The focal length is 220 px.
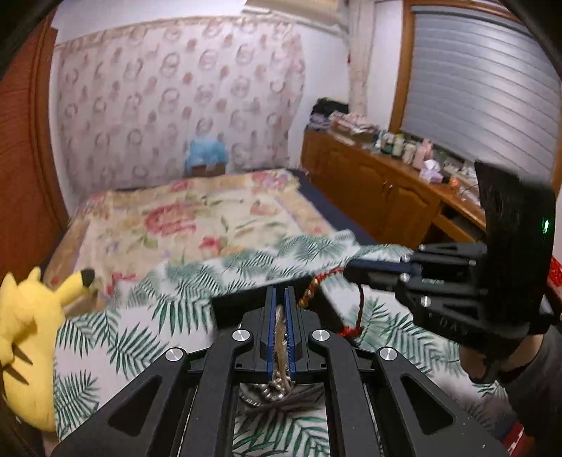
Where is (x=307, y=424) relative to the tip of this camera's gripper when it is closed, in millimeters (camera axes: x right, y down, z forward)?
(29, 161, 34)

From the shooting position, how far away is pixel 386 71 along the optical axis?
4.412 feet

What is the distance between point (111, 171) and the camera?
1.421m

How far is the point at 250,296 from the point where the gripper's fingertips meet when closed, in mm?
117

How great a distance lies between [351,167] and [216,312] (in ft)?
5.370

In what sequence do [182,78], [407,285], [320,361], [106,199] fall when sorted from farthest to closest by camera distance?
[182,78], [106,199], [407,285], [320,361]

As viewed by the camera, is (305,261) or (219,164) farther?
(219,164)

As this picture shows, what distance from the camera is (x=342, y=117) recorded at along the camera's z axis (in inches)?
60.30

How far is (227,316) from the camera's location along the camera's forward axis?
238 mm

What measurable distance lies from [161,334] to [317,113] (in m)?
2.208

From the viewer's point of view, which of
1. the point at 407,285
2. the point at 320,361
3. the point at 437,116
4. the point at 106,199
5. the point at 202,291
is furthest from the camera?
the point at 437,116

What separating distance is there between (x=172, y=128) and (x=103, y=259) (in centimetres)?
136.9

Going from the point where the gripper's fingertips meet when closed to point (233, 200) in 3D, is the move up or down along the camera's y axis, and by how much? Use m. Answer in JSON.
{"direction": "up", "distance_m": 0.235}

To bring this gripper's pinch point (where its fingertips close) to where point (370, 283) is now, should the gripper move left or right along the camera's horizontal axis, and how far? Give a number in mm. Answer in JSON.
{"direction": "right", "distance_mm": 68}

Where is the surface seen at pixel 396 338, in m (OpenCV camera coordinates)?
(0.167, 0.142, 0.256)

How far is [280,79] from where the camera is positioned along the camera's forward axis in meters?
1.596

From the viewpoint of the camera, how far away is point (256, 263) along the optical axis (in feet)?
2.309

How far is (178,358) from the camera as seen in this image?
6.3 centimetres

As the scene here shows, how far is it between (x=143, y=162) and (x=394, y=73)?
7.777ft

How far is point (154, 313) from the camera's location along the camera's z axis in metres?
0.247

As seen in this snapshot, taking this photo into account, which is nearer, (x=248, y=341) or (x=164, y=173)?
(x=248, y=341)

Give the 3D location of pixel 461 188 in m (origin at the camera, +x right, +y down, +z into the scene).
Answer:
(1.227, -0.344, 1.051)

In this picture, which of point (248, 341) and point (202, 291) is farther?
point (202, 291)

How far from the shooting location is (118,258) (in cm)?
66.5

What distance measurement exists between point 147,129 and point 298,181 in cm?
135.8

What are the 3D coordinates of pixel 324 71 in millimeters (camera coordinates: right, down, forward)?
(439, -1700, 1672)

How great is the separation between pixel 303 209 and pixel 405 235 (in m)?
0.731
